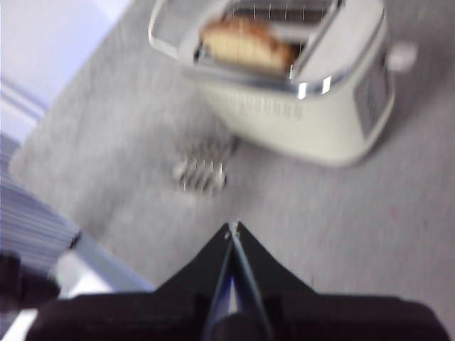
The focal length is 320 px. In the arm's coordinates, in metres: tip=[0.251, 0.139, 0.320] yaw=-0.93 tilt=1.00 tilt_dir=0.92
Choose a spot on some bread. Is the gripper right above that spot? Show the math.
Bread: at (239, 40)
Going straight down, the gripper lands at: (339, 333)
Offset right in the picture: about -0.029 m
Offset up in the picture: about 0.249 m
Picture right, in the arm's axes = (cos(yaw), sin(yaw)) = (cos(-0.93), sin(-0.93)) = (0.598, -0.802)
Picture up, in the arm's axes = (-sin(yaw), cos(yaw)) = (0.802, 0.598)
Move = offset right * picture right + offset up * picture up = -0.029 * (0.598, -0.802) + 0.249 * (0.802, 0.598) = (0.182, 0.172) m
Target = tip + move = (0.251, 0.139) + (0.182, 0.172) = (0.433, 0.311) m
Length of the move = sqrt(0.182^2 + 0.172^2) = 0.250 m
Lined up (within 0.02 m)? 0.250 >= 0.02, so no
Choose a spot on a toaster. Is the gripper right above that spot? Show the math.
Toaster: at (323, 111)
Going straight down, the gripper lands at: (339, 333)
Offset right in the picture: about 0.036 m (measured in the arm's xy plane; from this camera angle, the point appears left of the landing spot)
Offset up in the picture: about 0.187 m
Picture right, in the arm's axes = (cos(yaw), sin(yaw)) = (cos(-0.93), sin(-0.93)) = (0.598, -0.802)
Picture up, in the arm's axes = (-sin(yaw), cos(yaw)) = (0.802, 0.598)
Move = offset right * picture right + offset up * picture up = 0.036 * (0.598, -0.802) + 0.187 * (0.802, 0.598) = (0.172, 0.083) m
Target = tip + move = (0.251, 0.139) + (0.172, 0.083) = (0.423, 0.222) m
Length of the move = sqrt(0.172^2 + 0.083^2) = 0.191 m
Lined up (within 0.02 m)? 0.191 >= 0.02, so no
